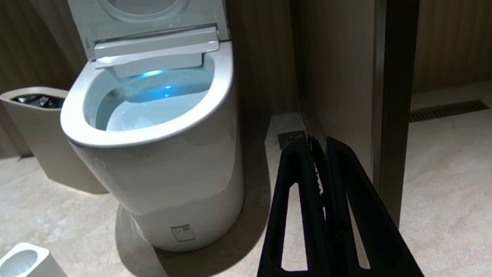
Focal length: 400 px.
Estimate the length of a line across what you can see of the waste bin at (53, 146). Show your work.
True span ≈ 33.4 cm
Opposite edges: (30, 87), (70, 186)
Span in pixels = √((70 − 30)² + (186 − 87)²) = 107 px
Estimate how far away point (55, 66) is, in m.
1.30
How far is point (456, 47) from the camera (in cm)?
142.0
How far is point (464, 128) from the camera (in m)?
1.27
